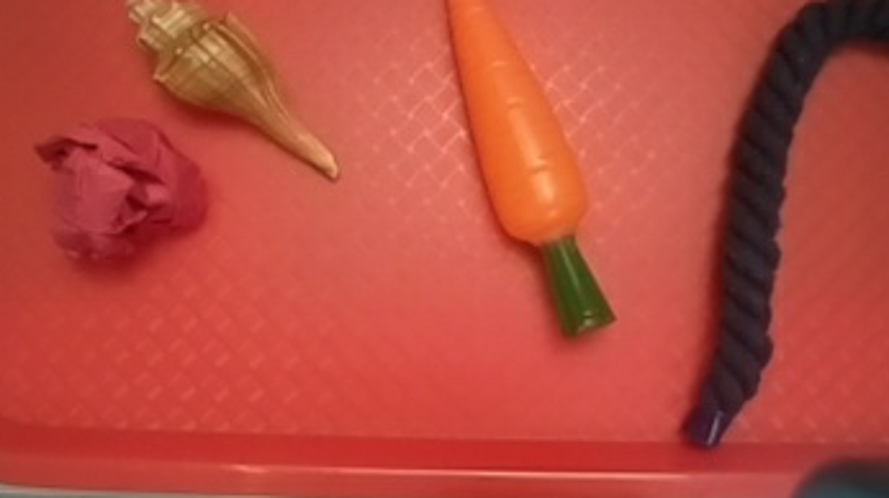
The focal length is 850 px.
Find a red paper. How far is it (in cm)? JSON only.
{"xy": [116, 191], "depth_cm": 24.9}
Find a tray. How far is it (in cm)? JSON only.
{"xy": [466, 391], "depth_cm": 28.6}
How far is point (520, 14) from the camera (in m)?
0.294
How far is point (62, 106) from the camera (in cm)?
28.7
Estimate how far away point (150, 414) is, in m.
0.283
